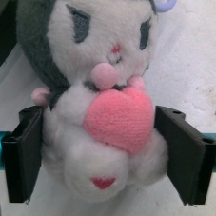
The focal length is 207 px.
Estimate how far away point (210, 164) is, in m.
0.064
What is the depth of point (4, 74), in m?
0.128
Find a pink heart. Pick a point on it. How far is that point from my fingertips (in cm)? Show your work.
Where the fingertips would meet: at (96, 124), depth: about 11.4 cm
Pink heart: at (101, 105), depth: about 7.2 cm
Forward = object depth - fingertip depth = 7.2 - 11.4 = -4.2 cm
Right of the fingertips: about -0.2 cm
Down from the fingertips: about -0.9 cm
Distance = sqrt(forward^2 + right^2 + down^2) = sqrt((-4.2)^2 + (-0.2)^2 + (-0.9)^2) = 4.3 cm
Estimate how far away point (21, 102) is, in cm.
12.7
